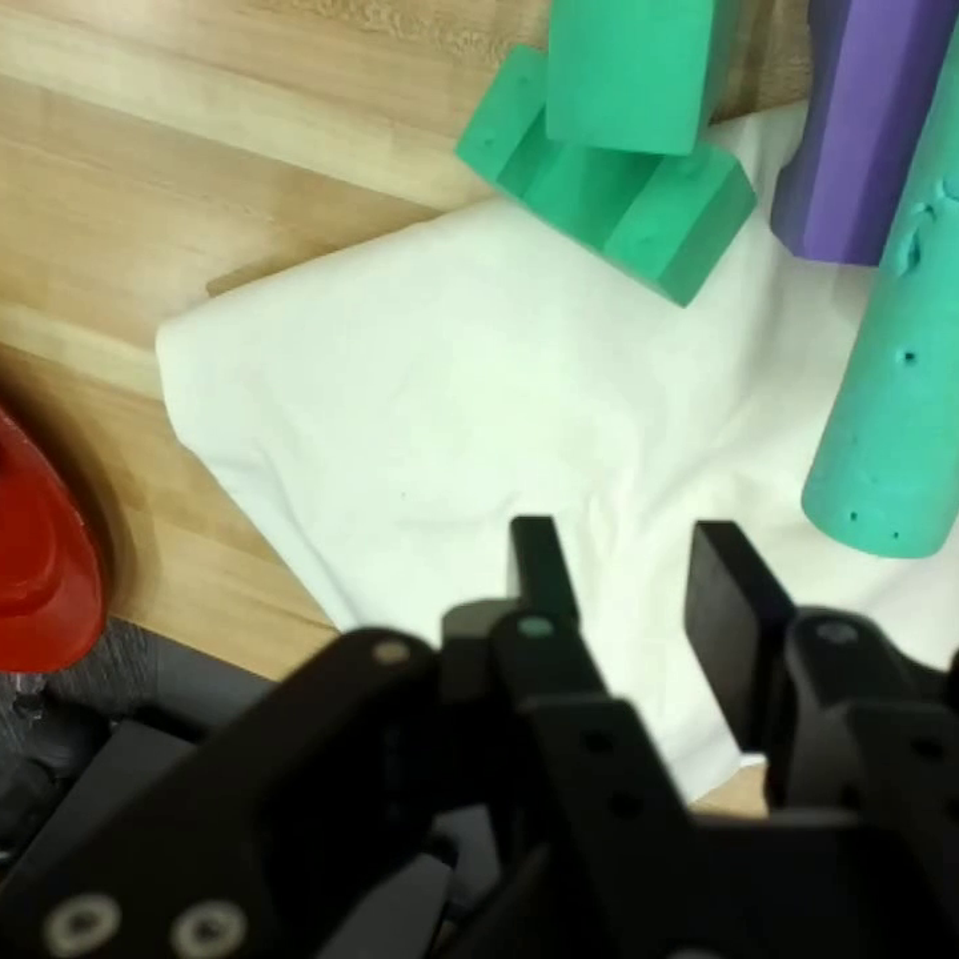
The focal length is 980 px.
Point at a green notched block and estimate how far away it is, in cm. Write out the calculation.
Pixel: (650, 208)
Edges: (487, 94), (728, 245)
Size in pixels = sqrt((728 - 487)^2 + (245 - 94)^2) = 284 px
Real size ≈ 7.6 cm
Depth = focal length * real size / size in pixels = 980 * 7.6 / 284 = 26.2 cm
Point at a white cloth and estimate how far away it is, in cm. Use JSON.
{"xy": [444, 384], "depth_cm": 34.5}
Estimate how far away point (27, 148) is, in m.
0.384
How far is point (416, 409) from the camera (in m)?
0.353
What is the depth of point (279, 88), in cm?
33.4
